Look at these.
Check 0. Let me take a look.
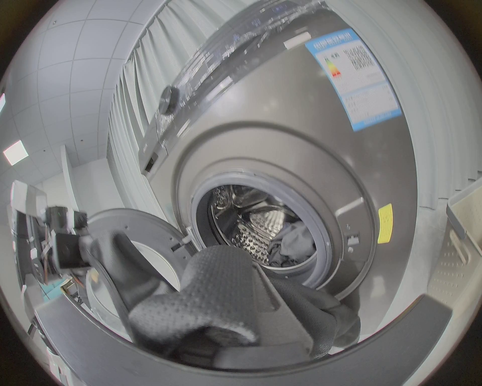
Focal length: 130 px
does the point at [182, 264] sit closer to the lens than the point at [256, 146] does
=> No
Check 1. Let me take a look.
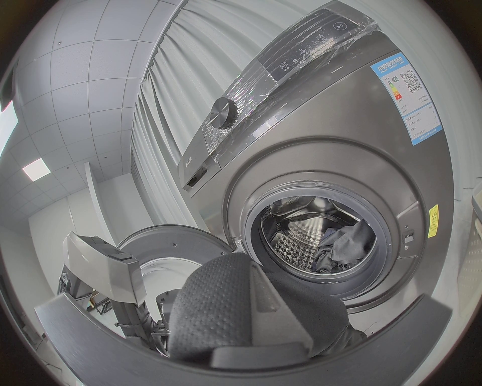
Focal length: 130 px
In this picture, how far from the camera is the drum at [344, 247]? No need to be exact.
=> 28 cm
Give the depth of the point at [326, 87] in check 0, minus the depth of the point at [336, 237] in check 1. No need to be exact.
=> -24 cm
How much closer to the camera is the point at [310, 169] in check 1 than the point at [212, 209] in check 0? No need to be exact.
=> 20 cm
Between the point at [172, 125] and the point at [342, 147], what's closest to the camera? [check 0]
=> The point at [342, 147]
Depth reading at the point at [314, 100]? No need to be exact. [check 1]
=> 14 cm
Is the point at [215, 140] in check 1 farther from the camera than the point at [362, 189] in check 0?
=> Yes
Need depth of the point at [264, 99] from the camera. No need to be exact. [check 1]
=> 17 cm
